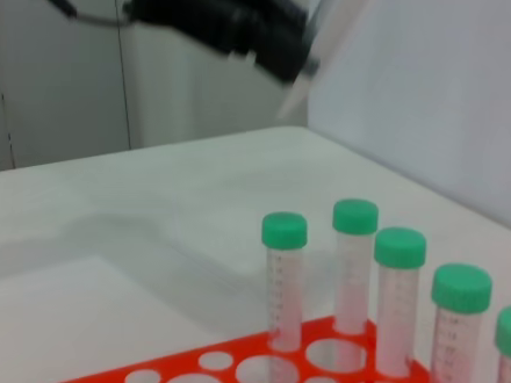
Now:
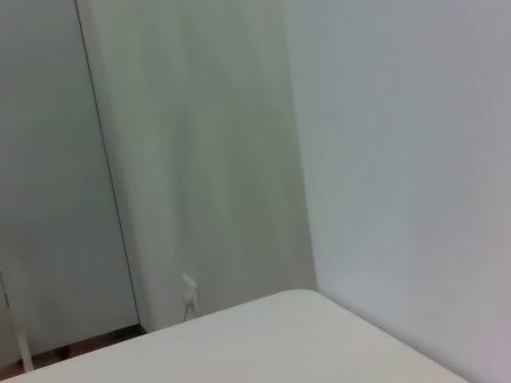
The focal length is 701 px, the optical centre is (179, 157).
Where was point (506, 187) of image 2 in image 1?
[463, 12]
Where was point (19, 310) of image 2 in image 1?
[22, 165]
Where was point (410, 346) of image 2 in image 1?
[370, 162]
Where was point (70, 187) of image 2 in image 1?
[79, 55]
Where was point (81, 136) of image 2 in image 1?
[95, 6]
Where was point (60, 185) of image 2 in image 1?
[71, 51]
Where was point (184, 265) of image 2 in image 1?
[181, 129]
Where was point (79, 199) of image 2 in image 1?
[87, 67]
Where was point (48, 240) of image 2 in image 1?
[54, 103]
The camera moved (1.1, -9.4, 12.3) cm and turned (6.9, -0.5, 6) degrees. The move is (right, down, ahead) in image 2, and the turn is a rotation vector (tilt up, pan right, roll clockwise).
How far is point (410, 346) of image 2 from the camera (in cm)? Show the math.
Same point in image 1: (370, 162)
Lens distortion: small
Without the rotation = (370, 162) rotated by (-6.9, 0.5, -6) degrees = (382, 226)
Parallax in y = 226 - 346 = -120 px
Pixels from centre = 226 - 157 = 69 px
Depth = (focal length × move down - pixels from centre × move ahead) / parallax = (701 × (-9.4) - 69 × 12.3) / (-120) = (-6589.4 - 848.7) / (-120) = -7438.1 / (-120) = 62.0 cm
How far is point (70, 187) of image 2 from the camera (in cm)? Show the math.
Same point in image 1: (79, 55)
Lens distortion: small
Without the rotation = (79, 55) rotated by (-6.9, 0.5, -6) degrees = (81, 151)
Parallax in y = 151 - 187 = -36 px
Pixels from centre = 151 - 157 = -6 px
Depth = (focal length × move down - pixels from centre × move ahead) / parallax = (701 × (-9.4) - (-6) × 12.3) / (-36) = (-6589.4 - (-73.8)) / (-36) = -6515.6 / (-36) = 181.0 cm
